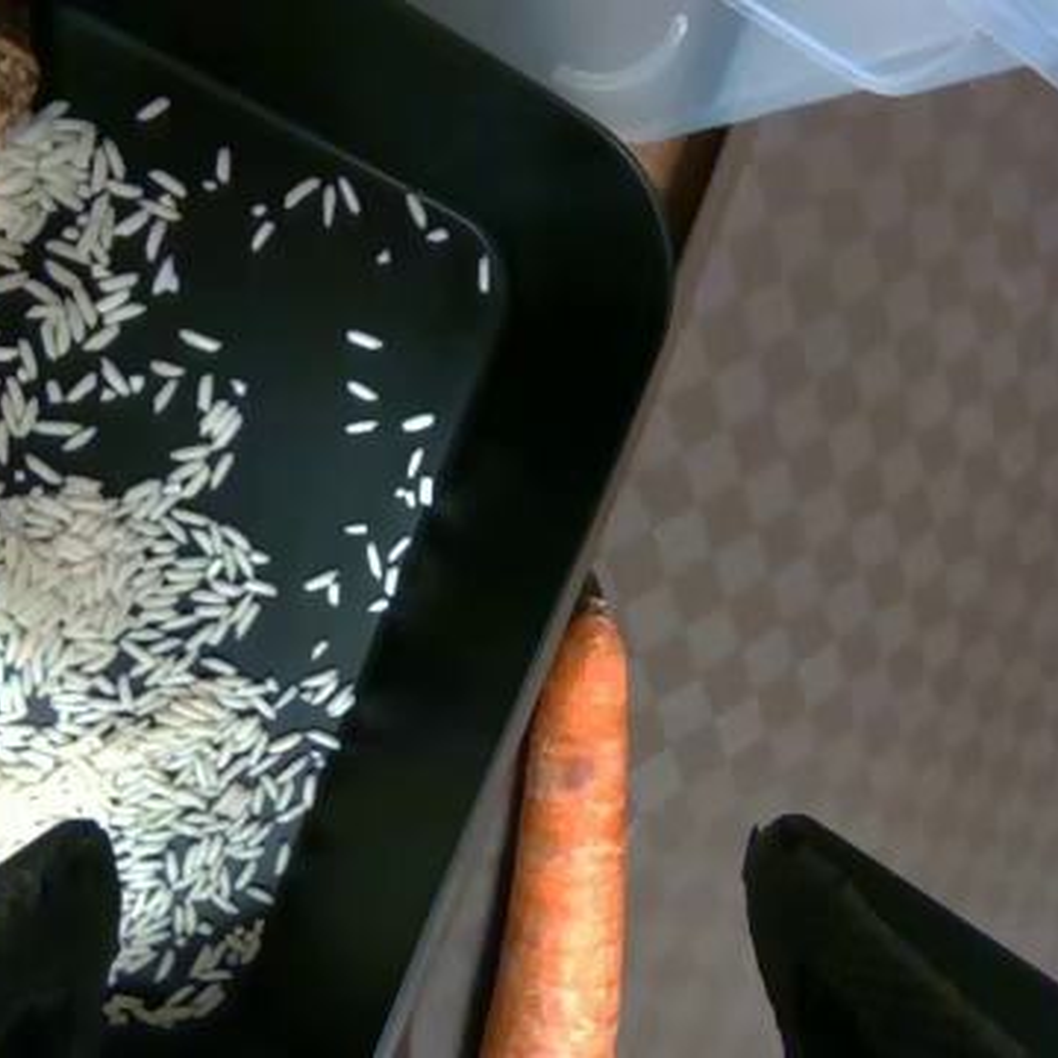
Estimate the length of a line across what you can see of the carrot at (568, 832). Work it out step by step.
True size ≈ 2.0 cm
Endpoints: (522, 826), (623, 841)
Apparent size = √((623 - 522)² + (841 - 826)²) = 102 px
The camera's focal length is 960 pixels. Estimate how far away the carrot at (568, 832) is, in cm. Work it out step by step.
Distance from the camera = focal length · true size / apparent size = 960 · 2.0 / 102 = 18.8 cm
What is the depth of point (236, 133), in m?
0.159
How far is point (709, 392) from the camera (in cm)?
20.2
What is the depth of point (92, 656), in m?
0.165
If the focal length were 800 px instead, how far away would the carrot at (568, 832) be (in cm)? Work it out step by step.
Distance from the camera = focal length · true size / apparent size = 800 · 2.0 / 102 = 15.7 cm
